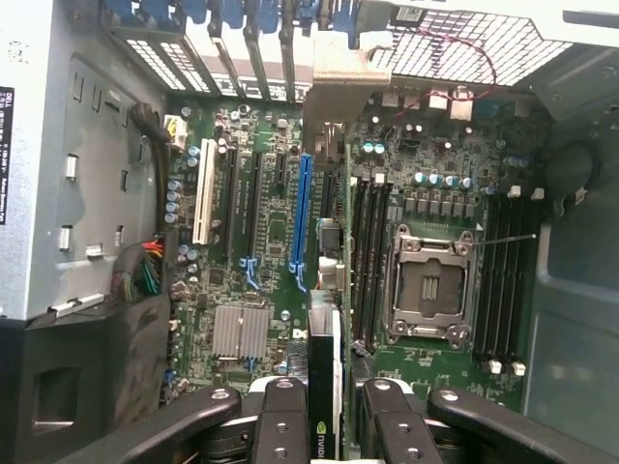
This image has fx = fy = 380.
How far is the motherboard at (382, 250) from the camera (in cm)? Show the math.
True span ≈ 30.3 cm
Opposite edges: (180, 245), (534, 254)
Span in the image = √((534 − 180)² + (254 − 245)²) = 354 px
Distance from the camera = focal length × true span ÷ span in the image = 380 × 30.3 ÷ 354 = 32.5 cm
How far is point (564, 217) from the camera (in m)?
0.304
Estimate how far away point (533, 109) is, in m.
0.310
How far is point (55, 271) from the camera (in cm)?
19.7
